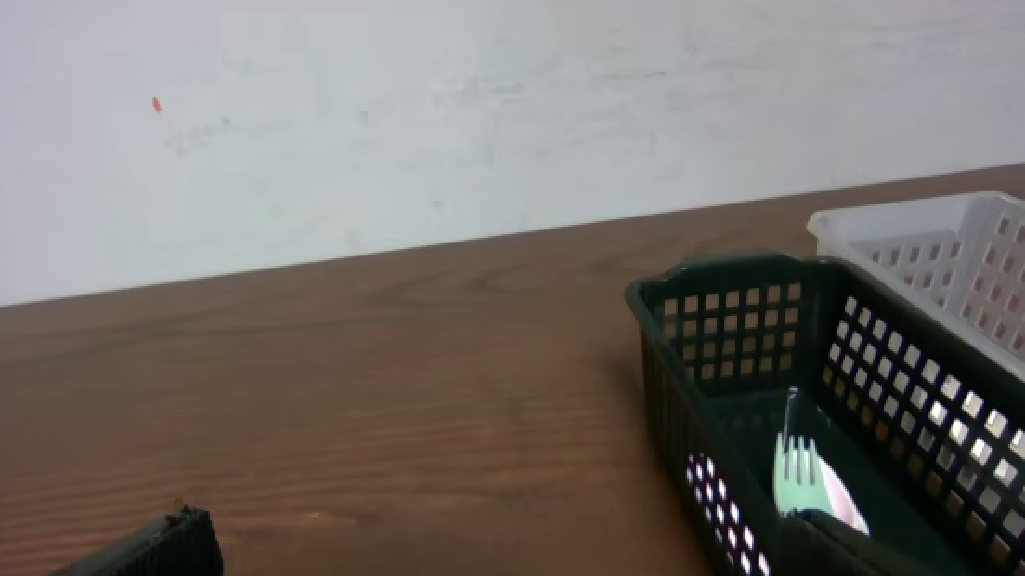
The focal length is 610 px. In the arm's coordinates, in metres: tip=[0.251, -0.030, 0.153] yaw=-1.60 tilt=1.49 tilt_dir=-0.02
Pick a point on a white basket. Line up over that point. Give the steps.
White basket: pixel (975, 253)
Going straight down, the gripper lands: below the picture
Gap right in the picture ≈ 0.293 m
Gap up in the picture ≈ 0.277 m
Picture right, in the arm's axes = (cos(yaw), sin(yaw)) = (cos(-1.60), sin(-1.60)) = (-0.029, -1.000)
Picture up, in the arm's axes = (-sin(yaw), cos(yaw)) = (1.000, -0.029)
Move = gap right × picture right + gap up × picture up = 0.293 × (-0.029, -1.000) + 0.277 × (1.000, -0.029) = (0.269, -0.301) m
Target = tip + move = (0.251, -0.030) + (0.269, -0.301) = (0.520, -0.331) m
Length of the move = √(0.269² + (-0.301)²) = 0.404 m
Lined up before the move (within 0.02 m)? 0.404 ≥ 0.02, so no
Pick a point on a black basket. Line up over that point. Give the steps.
Black basket: pixel (765, 324)
Going straight down, the gripper lands: below the picture
Gap right in the picture ≈ 0.153 m
Gap up in the picture ≈ 0.241 m
Picture right, in the arm's axes = (cos(yaw), sin(yaw)) = (cos(-1.60), sin(-1.60)) = (-0.029, -1.000)
Picture up, in the arm's axes = (-sin(yaw), cos(yaw)) = (1.000, -0.029)
Move = gap right × picture right + gap up × picture up = 0.153 × (-0.029, -1.000) + 0.241 × (1.000, -0.029) = (0.237, -0.160) m
Target = tip + move = (0.251, -0.030) + (0.237, -0.160) = (0.488, -0.190) m
Length of the move = √(0.237² + (-0.160)²) = 0.286 m
Lined up before the move (within 0.02 m)? 0.286 ≥ 0.02, so no
